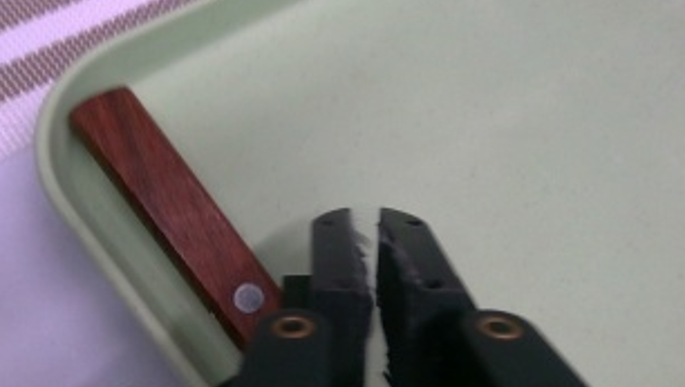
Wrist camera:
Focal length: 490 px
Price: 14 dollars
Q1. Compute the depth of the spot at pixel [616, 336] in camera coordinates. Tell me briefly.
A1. 5.0 in from the camera.

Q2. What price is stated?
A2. 14 dollars

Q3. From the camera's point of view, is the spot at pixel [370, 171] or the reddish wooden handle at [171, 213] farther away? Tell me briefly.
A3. The spot at pixel [370, 171], I'd say.

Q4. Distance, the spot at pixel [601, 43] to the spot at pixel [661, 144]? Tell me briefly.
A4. ~1.7 in

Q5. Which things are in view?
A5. tray, wooden handle, cloth, gripper

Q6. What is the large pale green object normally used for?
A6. carrying or holding items

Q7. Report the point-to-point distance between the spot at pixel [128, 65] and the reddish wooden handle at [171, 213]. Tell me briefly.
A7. It comes to 1.8 in.

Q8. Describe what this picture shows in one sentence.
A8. A black gripper is over a pale green tray holding something with a reddish-brown wooden handle, with purple and striped fabric beside the tray.

